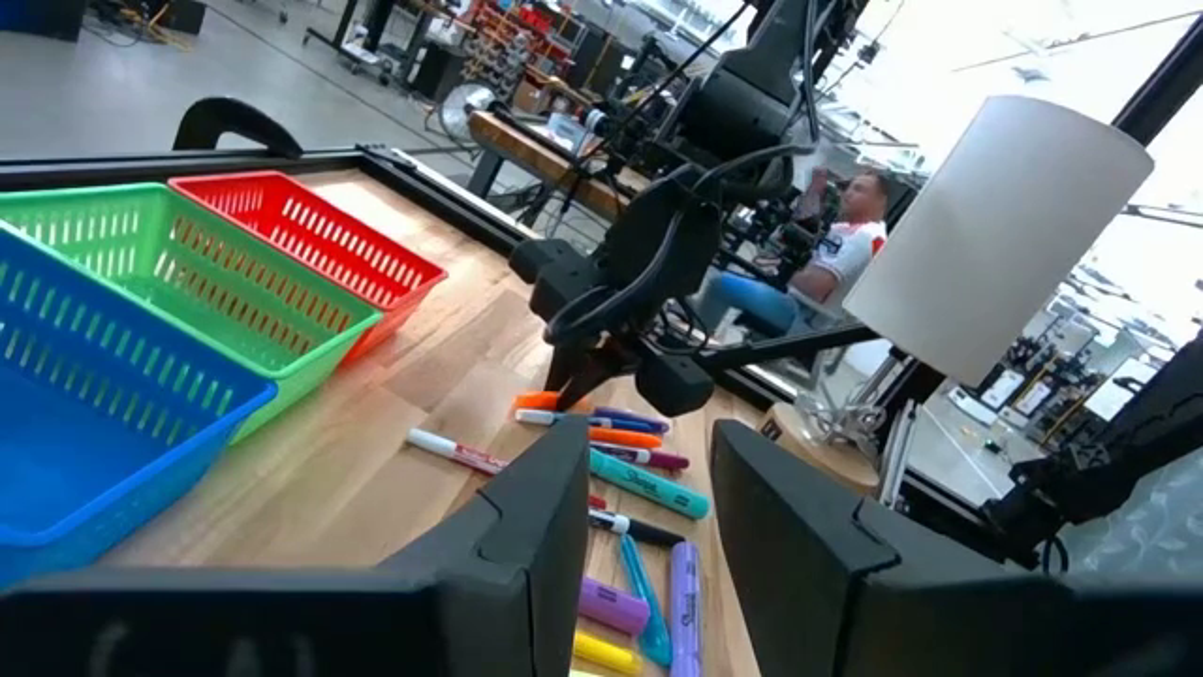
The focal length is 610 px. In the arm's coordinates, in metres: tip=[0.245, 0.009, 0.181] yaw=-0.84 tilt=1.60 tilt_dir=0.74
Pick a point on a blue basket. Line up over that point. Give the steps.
Blue basket: at (126, 401)
Where the gripper would land: below the image
Error right in the image ~ -0.165 m
Error up in the image ~ 0.148 m
Image right, in the arm's axes = (cos(yaw), sin(yaw)) = (cos(-0.84), sin(-0.84)) = (0.667, -0.745)
Image up, in the arm's axes = (-sin(yaw), cos(yaw)) = (0.745, 0.667)
Move = error right * image right + error up * image up = -0.165 * (0.667, -0.745) + 0.148 * (0.745, 0.667) = (0.000, 0.222) m
Target = tip + move = (0.245, 0.009) + (0.000, 0.222) = (0.245, 0.231) m
Distance to move = sqrt(0.000**2 + 0.222**2) = 0.222 m
Lined up already (within 0.02 m)? 0.222 >= 0.02, so no
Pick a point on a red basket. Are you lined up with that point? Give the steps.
Red basket: at (256, 198)
Where the gripper would land: below the image
Error right in the image ~ -0.238 m
Error up in the image ~ 0.356 m
Image right, in the arm's axes = (cos(yaw), sin(yaw)) = (cos(-0.84), sin(-0.84)) = (0.667, -0.745)
Image up, in the arm's axes = (-sin(yaw), cos(yaw)) = (0.745, 0.667)
Move = error right * image right + error up * image up = -0.238 * (0.667, -0.745) + 0.356 * (0.745, 0.667) = (0.106, 0.415) m
Target = tip + move = (0.245, 0.009) + (0.106, 0.415) = (0.351, 0.424) m
Distance to move = sqrt(0.106**2 + 0.415**2) = 0.428 m
Lined up (within 0.02 m)? 0.428 >= 0.02, so no
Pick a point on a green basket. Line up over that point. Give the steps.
Green basket: at (232, 290)
Where the gripper would land: below the image
Error right in the image ~ -0.189 m
Error up in the image ~ 0.259 m
Image right, in the arm's axes = (cos(yaw), sin(yaw)) = (cos(-0.84), sin(-0.84)) = (0.667, -0.745)
Image up, in the arm's axes = (-sin(yaw), cos(yaw)) = (0.745, 0.667)
Move = error right * image right + error up * image up = -0.189 * (0.667, -0.745) + 0.259 * (0.745, 0.667) = (0.067, 0.314) m
Target = tip + move = (0.245, 0.009) + (0.067, 0.314) = (0.312, 0.323) m
Distance to move = sqrt(0.067**2 + 0.314**2) = 0.321 m
Lined up already (within 0.02 m)? 0.321 >= 0.02, so no
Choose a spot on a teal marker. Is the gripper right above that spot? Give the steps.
Teal marker: at (615, 471)
Where the gripper would land: below the image
Error right in the image ~ 0.086 m
Error up in the image ~ 0.298 m
Image right, in the arm's axes = (cos(yaw), sin(yaw)) = (cos(-0.84), sin(-0.84)) = (0.667, -0.745)
Image up, in the arm's axes = (-sin(yaw), cos(yaw)) = (0.745, 0.667)
Move = error right * image right + error up * image up = 0.086 * (0.667, -0.745) + 0.298 * (0.745, 0.667) = (0.279, 0.135) m
Target = tip + move = (0.245, 0.009) + (0.279, 0.135) = (0.524, 0.144) m
Distance to move = sqrt(0.279**2 + 0.135**2) = 0.310 m
Lined up (within 0.02 m)? 0.310 >= 0.02, so no
